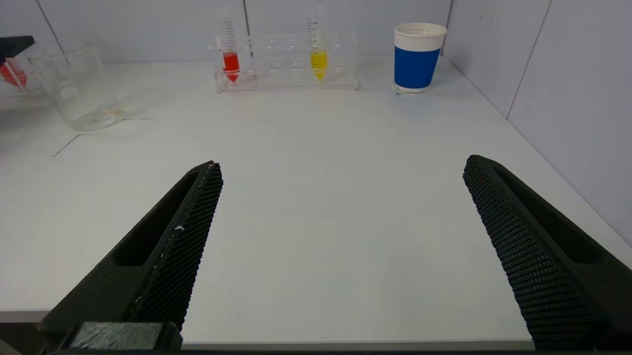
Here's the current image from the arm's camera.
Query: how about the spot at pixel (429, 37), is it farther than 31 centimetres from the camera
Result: yes
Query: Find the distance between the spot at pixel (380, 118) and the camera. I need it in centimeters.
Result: About 46.0 centimetres from the camera.
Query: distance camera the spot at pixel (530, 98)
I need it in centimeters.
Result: Close to 39.8 centimetres.
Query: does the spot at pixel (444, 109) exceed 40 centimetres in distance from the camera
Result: yes
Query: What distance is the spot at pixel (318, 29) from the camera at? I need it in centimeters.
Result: Somewhere near 48.8 centimetres.
